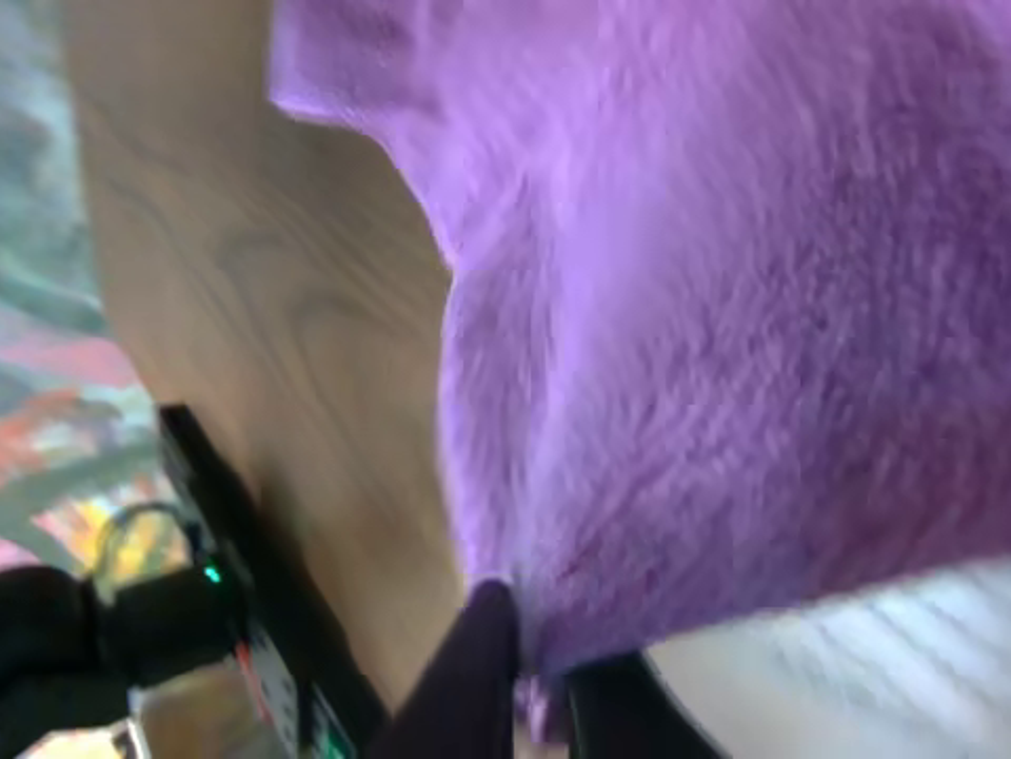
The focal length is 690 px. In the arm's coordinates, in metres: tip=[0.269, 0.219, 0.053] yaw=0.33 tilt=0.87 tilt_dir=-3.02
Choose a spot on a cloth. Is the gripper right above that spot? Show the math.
Cloth: pixel (818, 220)
Spot straight below the gripper: (779, 492)
Offset right in the image ≈ 0.005 m
Offset up in the image ≈ 0.053 m
Image right, in the arm's axes = (cos(yaw), sin(yaw)) = (cos(0.33), sin(0.33)) = (0.946, 0.324)
Image up, in the arm's axes = (-sin(yaw), cos(yaw)) = (-0.324, 0.946)
Move = offset right * image right + offset up * image up = 0.005 * (0.946, 0.324) + 0.053 * (-0.324, 0.946) = (-0.012, 0.052) m
New position = tip + move = (0.269, 0.219) + (-0.012, 0.052) = (0.257, 0.271) m
Length of the move = sqrt((-0.012)^2 + 0.052^2) = 0.053 m
Lined up (within 0.02 m)? 0.053 >= 0.02, so no
